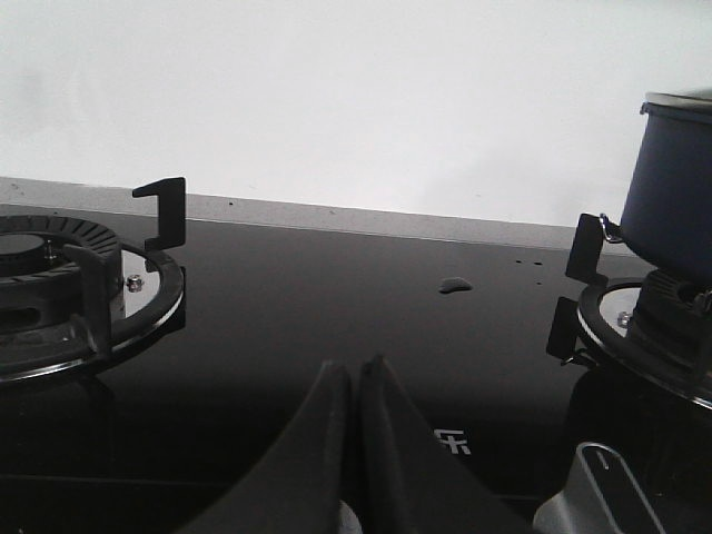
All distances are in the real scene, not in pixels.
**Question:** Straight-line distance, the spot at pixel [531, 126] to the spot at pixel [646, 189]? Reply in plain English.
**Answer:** Measured point to point, the spot at pixel [531, 126] and the spot at pixel [646, 189] are 26.8 centimeters apart.

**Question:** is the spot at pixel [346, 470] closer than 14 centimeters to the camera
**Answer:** yes

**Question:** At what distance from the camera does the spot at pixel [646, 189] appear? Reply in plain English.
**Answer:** From where the picture was taken, the spot at pixel [646, 189] is about 30.7 centimeters away.

